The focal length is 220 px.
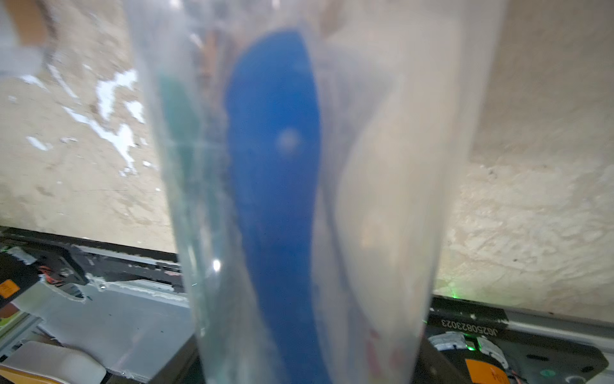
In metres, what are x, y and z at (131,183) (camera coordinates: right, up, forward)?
(-0.168, 0.007, 0.208)

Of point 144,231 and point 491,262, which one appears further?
point 144,231

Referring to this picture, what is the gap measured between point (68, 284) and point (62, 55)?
0.39m

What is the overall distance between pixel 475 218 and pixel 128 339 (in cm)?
65.4

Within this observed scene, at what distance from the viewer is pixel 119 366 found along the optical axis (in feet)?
2.01

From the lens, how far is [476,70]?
0.10m

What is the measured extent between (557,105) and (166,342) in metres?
0.19

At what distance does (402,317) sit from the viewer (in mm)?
205

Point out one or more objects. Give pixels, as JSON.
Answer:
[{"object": "blue toothbrush", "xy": [272, 165]}]

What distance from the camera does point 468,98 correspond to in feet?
0.36

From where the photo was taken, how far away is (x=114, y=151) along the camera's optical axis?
7.50 inches

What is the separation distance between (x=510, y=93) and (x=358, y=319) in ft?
0.53

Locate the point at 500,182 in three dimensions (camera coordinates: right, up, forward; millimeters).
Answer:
(118, 5, 130)

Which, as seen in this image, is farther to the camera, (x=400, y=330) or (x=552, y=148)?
(x=400, y=330)

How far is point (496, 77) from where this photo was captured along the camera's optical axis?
0.10m

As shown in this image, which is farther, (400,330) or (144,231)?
(144,231)

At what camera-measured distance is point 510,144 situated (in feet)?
0.39

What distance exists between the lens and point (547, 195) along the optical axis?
0.418ft
